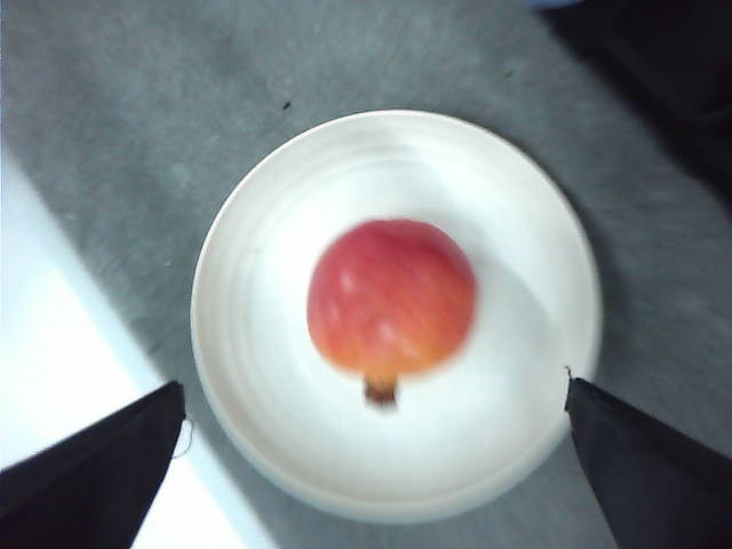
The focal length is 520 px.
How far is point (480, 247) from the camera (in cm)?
26.9
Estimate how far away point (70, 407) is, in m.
0.306
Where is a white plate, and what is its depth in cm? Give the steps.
Position in the image: (476, 423)
Edges: (191, 316), (601, 316)
Apparent span = 601 - 191 = 410 px
Real span: about 20.2 cm
Distance from the camera = focal length * real span / apparent span = 520 * 20.2 / 410 = 25.6 cm
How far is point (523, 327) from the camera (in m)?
0.263
